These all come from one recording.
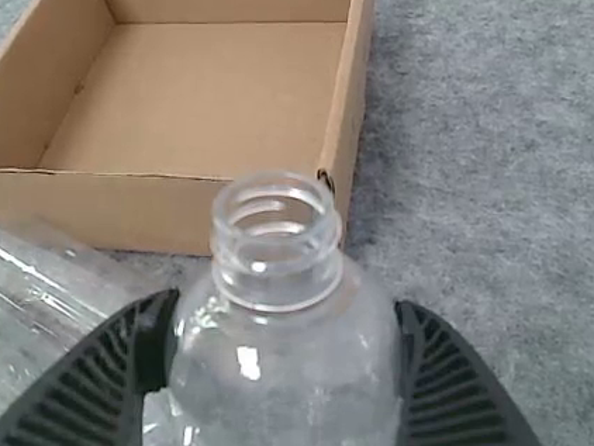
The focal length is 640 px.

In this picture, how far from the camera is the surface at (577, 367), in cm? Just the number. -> 22.6
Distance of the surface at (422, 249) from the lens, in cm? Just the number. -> 26.0
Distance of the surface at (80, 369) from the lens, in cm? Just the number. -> 10.1
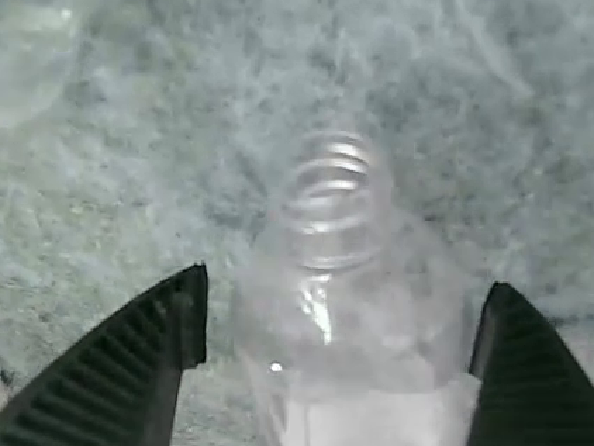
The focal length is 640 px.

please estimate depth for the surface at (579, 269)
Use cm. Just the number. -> 13.3
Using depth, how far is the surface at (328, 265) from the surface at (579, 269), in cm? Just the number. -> 5.1
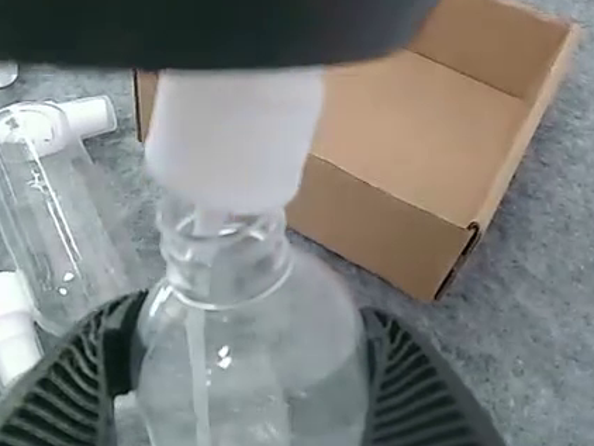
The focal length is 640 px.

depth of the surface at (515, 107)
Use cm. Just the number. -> 35.2
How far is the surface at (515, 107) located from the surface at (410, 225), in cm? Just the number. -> 14.3
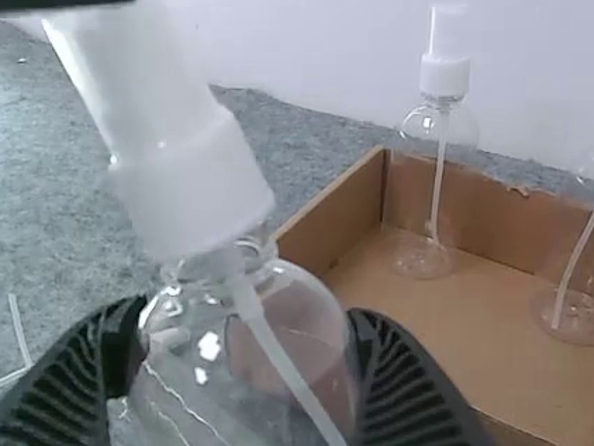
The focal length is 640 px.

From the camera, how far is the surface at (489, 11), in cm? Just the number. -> 42.2
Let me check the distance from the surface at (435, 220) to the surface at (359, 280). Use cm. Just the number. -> 5.2
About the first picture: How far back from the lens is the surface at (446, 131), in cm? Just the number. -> 29.3
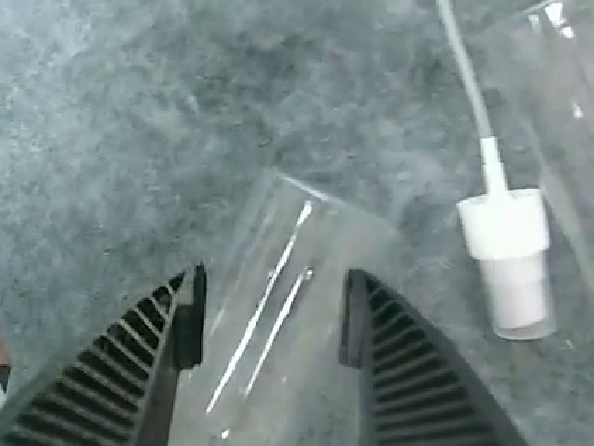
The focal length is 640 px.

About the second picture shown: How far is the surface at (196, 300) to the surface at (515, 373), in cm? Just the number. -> 5.7
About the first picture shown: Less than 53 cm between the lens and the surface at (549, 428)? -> yes
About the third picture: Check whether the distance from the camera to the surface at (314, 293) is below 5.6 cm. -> no
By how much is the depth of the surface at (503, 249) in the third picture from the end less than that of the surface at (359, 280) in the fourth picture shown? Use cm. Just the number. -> 6.3
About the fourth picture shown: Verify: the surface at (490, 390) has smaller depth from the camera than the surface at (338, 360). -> no
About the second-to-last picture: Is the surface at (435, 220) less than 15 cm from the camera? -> no
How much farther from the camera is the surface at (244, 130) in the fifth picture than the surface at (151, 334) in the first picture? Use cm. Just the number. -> 9.9
